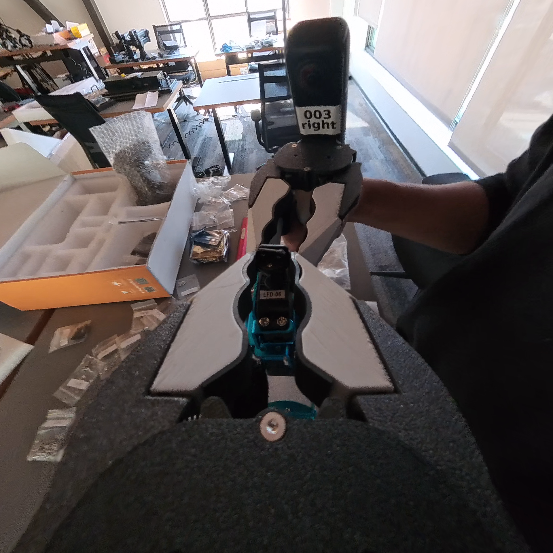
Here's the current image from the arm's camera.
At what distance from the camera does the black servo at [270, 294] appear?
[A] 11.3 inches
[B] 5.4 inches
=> B
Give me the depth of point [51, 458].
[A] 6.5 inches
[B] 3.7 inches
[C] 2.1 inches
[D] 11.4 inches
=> D
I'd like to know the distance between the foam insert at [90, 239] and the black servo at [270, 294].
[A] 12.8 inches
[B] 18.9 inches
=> B
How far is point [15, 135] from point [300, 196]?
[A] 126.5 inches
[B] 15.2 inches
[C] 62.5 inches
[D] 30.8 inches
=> A
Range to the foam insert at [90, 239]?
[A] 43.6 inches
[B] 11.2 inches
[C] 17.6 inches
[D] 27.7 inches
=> C
